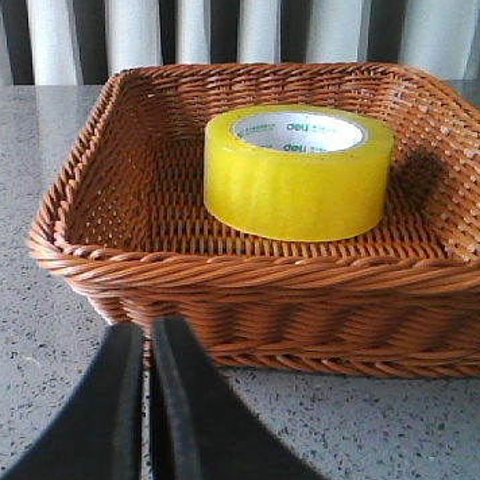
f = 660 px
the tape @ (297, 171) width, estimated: 10.8 cm
